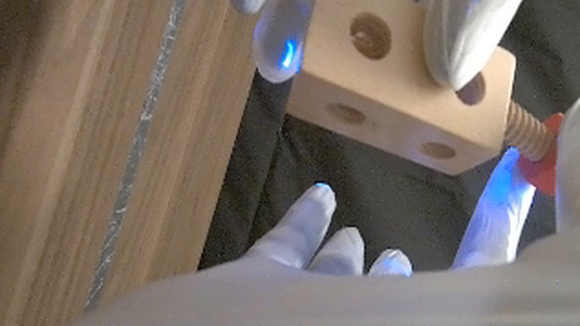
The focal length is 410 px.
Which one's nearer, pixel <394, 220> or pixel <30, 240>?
pixel <30, 240>
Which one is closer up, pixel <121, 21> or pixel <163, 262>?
pixel <121, 21>
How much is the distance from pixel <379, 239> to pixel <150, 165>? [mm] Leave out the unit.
328
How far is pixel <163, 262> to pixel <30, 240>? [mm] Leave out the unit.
206
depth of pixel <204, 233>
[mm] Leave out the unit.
574
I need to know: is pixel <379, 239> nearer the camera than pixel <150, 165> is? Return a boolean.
False
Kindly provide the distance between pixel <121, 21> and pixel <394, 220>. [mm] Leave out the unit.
411
